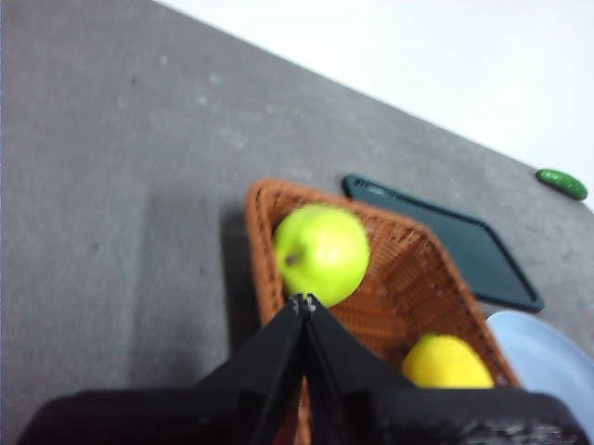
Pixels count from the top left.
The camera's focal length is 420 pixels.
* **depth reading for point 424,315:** 36.2 cm.
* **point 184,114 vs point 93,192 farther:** Point 184,114.
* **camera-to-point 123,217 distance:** 31.7 cm.
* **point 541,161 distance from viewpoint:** 106.0 cm.
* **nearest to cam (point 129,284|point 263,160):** Point 129,284.
